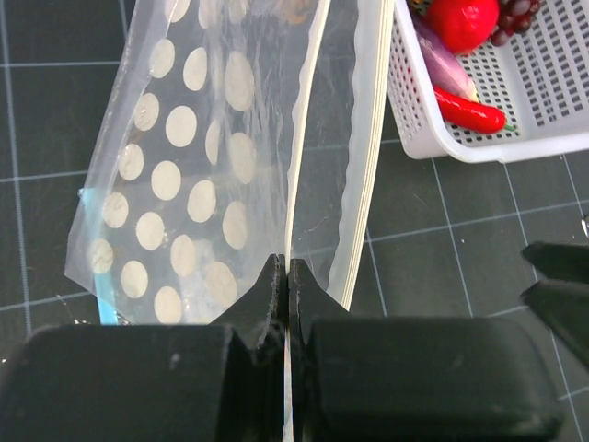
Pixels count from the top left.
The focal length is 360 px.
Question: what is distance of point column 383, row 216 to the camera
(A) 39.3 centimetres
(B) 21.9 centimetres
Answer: A

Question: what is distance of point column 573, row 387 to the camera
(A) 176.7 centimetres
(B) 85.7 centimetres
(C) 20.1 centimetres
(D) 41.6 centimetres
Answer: D

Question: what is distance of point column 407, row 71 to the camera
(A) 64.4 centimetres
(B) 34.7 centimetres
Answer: B

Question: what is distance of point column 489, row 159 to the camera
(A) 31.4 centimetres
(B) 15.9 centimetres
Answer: A

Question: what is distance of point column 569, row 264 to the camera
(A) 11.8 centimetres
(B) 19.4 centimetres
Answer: B

